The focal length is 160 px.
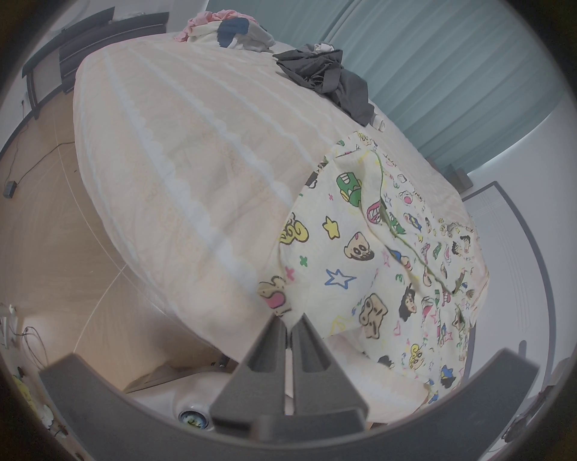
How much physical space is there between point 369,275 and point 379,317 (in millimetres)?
49

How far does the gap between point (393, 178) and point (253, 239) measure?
1.123 feet

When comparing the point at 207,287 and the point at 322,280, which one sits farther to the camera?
the point at 322,280

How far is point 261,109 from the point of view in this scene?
199 mm

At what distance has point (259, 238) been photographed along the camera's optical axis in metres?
0.12

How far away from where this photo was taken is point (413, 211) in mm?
283

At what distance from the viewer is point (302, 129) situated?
219mm

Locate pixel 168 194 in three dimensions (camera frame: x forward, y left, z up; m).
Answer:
(0.106, 0.097, 0.029)

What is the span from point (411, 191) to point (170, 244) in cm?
45.7

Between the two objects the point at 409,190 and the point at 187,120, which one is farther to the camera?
the point at 409,190

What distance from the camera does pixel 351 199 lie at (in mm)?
178

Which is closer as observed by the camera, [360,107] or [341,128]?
[341,128]

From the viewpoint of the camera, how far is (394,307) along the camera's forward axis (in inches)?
6.12

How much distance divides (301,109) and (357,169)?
177 millimetres

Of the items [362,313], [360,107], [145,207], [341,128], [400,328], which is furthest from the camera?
[360,107]

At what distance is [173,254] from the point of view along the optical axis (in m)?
0.10

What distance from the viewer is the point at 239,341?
0.335 feet

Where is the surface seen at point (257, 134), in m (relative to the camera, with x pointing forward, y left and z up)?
(0.171, 0.037, 0.118)

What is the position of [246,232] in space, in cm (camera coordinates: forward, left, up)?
(12.2, 3.3, -0.1)

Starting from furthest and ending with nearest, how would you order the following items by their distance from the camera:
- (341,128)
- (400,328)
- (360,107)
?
(360,107) → (341,128) → (400,328)

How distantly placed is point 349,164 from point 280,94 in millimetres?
210

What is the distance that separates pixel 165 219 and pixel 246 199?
6.8 centimetres

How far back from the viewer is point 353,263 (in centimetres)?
14.4
